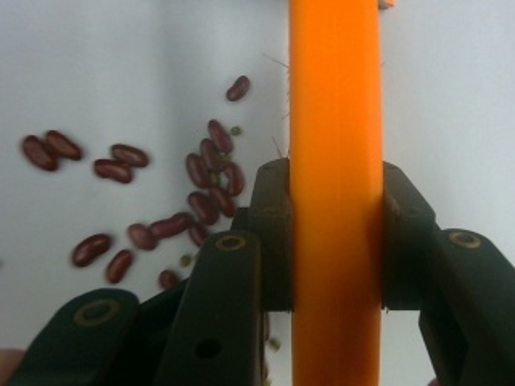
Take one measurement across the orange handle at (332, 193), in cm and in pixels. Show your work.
Physical size ≈ 1.8 cm
Edge pixels: (292, 193), (382, 193)
Size in pixels = 382 − 292 = 90 px
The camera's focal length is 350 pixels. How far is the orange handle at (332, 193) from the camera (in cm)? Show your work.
Depth = focal length × physical size / size in pixels = 350 × 1.8 / 90 = 7.0 cm
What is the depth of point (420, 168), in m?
0.207
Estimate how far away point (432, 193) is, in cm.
21.0
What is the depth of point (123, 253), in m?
0.144
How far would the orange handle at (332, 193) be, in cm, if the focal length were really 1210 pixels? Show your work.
Depth = focal length × physical size / size in pixels = 1210 × 1.8 / 90 = 24.2 cm
